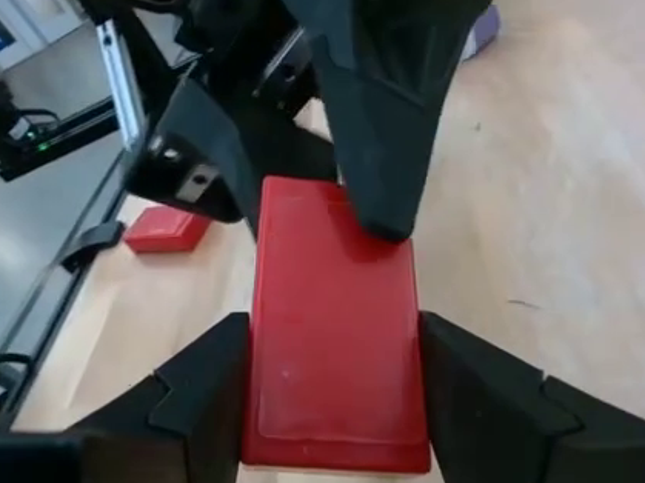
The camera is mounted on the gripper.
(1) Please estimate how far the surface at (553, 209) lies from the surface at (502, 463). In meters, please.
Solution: 0.185 m
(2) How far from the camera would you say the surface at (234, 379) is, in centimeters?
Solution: 8.2 cm
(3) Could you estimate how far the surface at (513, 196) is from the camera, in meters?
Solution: 0.248 m
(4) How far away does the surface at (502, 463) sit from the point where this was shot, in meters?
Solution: 0.071 m
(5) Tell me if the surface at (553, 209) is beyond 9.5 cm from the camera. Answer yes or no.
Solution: Yes
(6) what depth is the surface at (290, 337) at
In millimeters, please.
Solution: 96 mm
